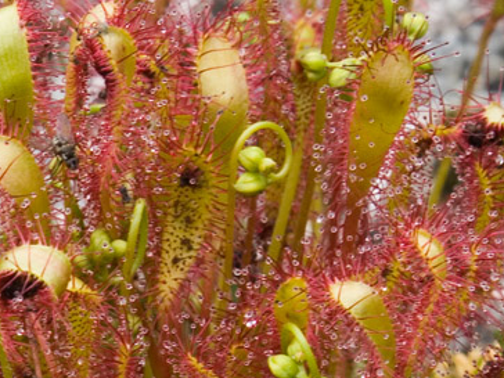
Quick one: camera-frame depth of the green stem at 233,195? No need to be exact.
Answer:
I'd say 0.15 m.
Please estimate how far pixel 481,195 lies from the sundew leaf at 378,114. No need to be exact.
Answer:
About 0.02 m.
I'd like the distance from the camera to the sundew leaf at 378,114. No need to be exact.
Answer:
0.14 m.
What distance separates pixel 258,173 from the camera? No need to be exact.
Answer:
The camera is 0.14 m from pixel 258,173.
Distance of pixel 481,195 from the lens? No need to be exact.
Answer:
It's 0.16 m away.
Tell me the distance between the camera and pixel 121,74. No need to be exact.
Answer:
Close to 0.14 m.
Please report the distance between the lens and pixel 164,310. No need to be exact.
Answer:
That's 0.15 m.
